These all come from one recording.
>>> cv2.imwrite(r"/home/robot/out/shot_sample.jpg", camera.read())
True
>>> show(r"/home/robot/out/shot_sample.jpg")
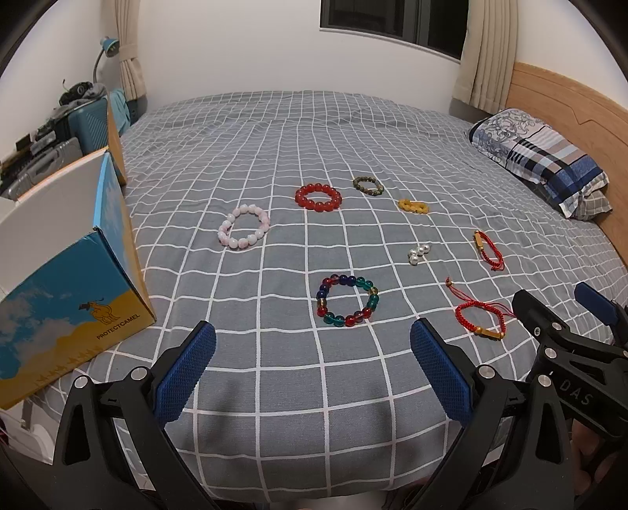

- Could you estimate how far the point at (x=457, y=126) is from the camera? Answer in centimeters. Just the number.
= 90.6
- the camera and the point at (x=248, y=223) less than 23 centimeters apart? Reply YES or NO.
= NO
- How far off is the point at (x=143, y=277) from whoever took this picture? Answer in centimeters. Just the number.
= 23.0
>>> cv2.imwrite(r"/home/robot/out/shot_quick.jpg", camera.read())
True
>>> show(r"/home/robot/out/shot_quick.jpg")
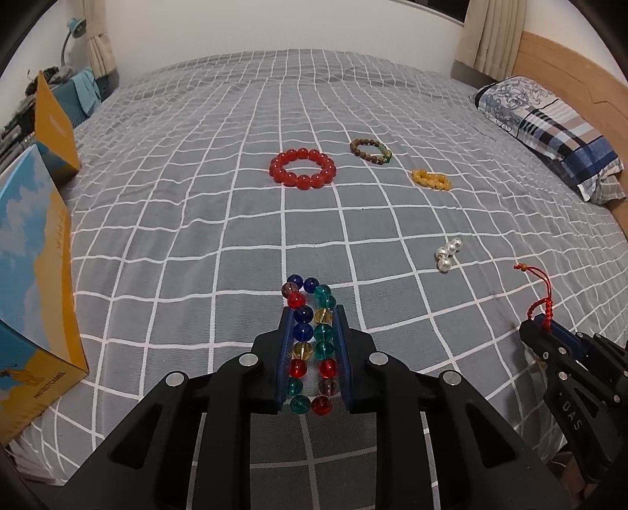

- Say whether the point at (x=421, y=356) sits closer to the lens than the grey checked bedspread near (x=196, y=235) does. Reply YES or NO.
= YES
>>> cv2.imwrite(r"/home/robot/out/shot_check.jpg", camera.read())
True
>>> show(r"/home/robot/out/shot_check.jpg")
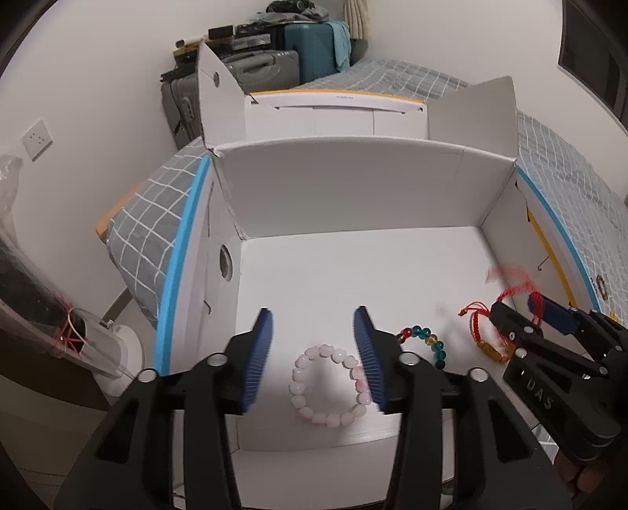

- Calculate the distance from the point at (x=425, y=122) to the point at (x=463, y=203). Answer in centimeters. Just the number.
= 24.2
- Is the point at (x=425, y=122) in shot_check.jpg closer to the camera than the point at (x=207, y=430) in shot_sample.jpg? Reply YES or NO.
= NO
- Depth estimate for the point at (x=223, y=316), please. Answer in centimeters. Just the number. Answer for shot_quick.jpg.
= 14.6
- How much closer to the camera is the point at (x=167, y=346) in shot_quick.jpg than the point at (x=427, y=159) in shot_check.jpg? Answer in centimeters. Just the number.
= 7.3
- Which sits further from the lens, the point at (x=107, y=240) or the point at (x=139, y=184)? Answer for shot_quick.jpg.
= point at (x=139, y=184)
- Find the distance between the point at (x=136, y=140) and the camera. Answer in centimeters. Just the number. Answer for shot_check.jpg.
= 57.8
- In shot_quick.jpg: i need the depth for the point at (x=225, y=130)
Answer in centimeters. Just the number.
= 32.7
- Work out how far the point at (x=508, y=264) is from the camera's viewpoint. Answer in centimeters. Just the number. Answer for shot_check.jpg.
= 23.6
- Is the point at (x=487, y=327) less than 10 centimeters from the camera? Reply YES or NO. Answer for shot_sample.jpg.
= NO
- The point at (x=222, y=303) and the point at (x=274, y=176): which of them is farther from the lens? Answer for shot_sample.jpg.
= point at (x=274, y=176)
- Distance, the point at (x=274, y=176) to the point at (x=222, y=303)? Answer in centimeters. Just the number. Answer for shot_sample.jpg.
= 27.2
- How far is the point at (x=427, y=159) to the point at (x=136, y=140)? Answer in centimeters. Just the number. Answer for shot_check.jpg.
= 85.5
